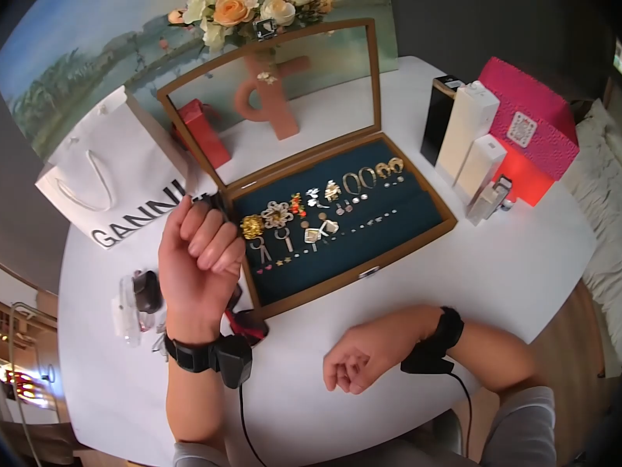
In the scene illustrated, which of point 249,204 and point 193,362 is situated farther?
point 249,204

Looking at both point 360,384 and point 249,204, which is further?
point 249,204

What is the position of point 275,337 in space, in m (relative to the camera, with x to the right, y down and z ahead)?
(-0.055, 0.162, 0.347)

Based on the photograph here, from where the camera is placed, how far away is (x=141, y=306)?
0.37 m

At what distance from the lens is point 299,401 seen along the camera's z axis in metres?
0.31

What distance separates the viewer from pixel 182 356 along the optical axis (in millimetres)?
194

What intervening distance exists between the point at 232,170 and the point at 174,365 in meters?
0.44

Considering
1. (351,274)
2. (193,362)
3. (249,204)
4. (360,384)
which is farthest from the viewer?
(249,204)

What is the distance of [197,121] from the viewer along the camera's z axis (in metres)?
0.43

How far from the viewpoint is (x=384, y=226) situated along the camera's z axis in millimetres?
371

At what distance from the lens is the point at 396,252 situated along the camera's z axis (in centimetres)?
34.8

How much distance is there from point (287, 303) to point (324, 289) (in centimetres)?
5.7

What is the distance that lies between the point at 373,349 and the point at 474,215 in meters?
0.28

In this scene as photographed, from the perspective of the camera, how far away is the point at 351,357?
286mm

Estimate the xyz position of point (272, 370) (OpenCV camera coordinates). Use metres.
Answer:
(-0.059, 0.214, 0.327)

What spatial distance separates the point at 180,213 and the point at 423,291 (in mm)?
371

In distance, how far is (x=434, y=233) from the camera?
35.0cm

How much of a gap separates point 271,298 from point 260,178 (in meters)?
0.23

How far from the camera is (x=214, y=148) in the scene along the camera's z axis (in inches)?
19.56

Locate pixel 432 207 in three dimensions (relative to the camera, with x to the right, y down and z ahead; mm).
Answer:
(214, -45, 380)

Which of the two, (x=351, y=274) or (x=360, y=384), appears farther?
(x=351, y=274)

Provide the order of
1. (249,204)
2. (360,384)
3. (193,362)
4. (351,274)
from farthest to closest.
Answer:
1. (249,204)
2. (351,274)
3. (360,384)
4. (193,362)

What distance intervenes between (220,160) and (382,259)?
43.0cm
